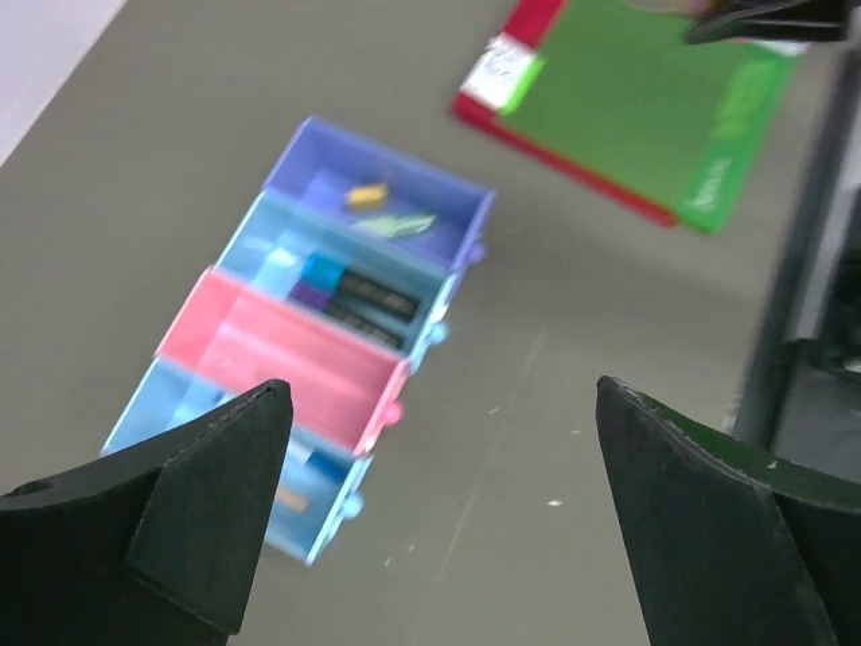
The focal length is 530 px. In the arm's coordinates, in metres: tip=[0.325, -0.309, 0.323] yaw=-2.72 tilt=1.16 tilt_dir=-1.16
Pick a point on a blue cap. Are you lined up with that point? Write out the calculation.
Blue cap: pixel (320, 272)
Going straight down, the gripper lands at: (437, 451)
Error right in the picture ≈ -0.102 m
Error up in the picture ≈ 0.147 m
Picture right, in the arm's axes = (cos(yaw), sin(yaw)) = (cos(-2.72), sin(-2.72)) = (-0.912, -0.409)
Picture up, in the arm's axes = (-sin(yaw), cos(yaw)) = (0.409, -0.912)
Move = error right * picture right + error up * picture up = -0.102 * (-0.912, -0.409) + 0.147 * (0.409, -0.912) = (0.153, -0.092) m
New position = tip + move = (0.325, -0.309) + (0.153, -0.092) = (0.478, -0.401) m
Distance to move = sqrt(0.153^2 + (-0.092)^2) = 0.179 m
Lined up (within 0.02 m)? 0.179 >= 0.02, so no
